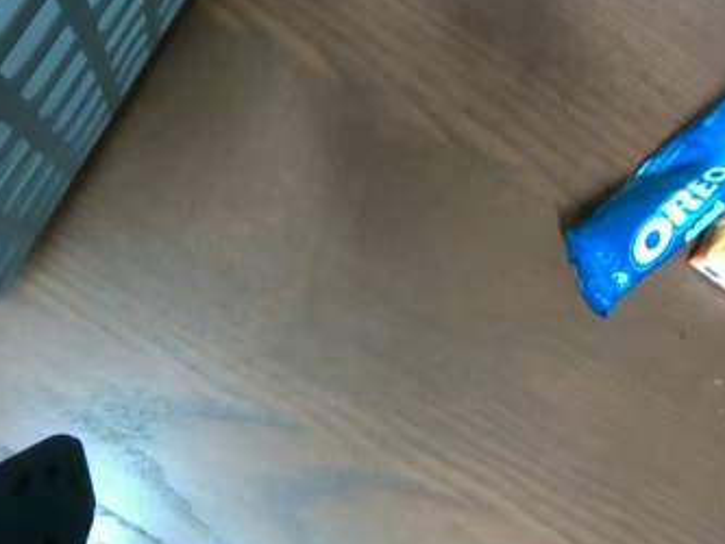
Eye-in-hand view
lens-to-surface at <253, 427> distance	39 centimeters
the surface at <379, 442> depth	39 centimeters
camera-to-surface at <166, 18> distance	36 centimeters
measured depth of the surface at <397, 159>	41 centimeters
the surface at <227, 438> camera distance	38 centimeters
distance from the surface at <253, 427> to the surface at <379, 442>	7 centimeters
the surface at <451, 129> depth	41 centimeters
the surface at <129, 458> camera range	38 centimeters
